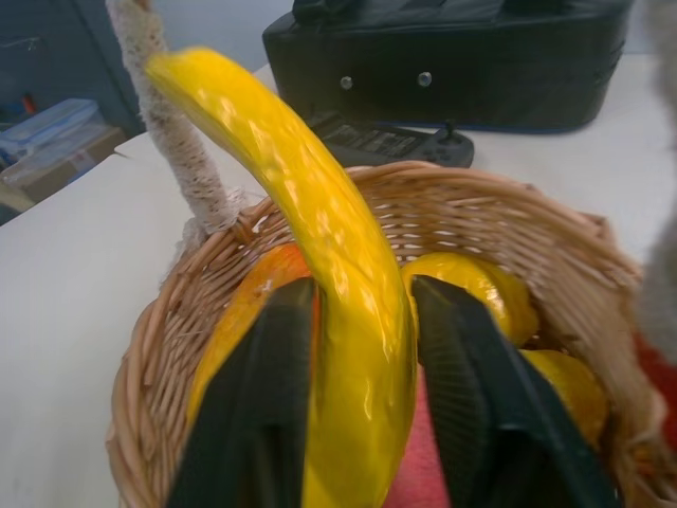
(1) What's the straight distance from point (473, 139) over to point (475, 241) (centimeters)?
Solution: Just about 21.9 cm.
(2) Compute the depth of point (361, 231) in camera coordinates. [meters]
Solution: Maybe 0.100 m.
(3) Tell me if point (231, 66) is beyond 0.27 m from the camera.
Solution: No
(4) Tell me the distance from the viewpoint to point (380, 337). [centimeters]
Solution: Looks like 8.9 cm.
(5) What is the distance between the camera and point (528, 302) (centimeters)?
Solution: Maybe 21.3 cm.
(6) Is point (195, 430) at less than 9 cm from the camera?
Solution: Yes
